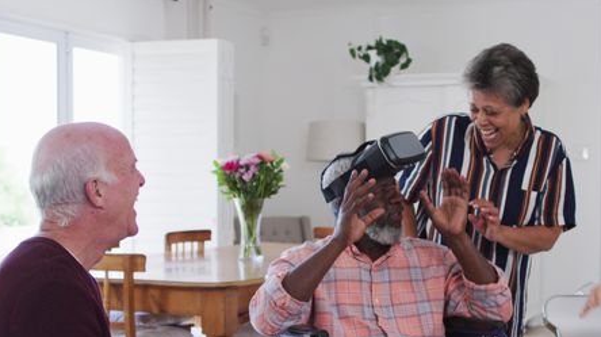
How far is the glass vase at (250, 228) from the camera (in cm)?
419.1
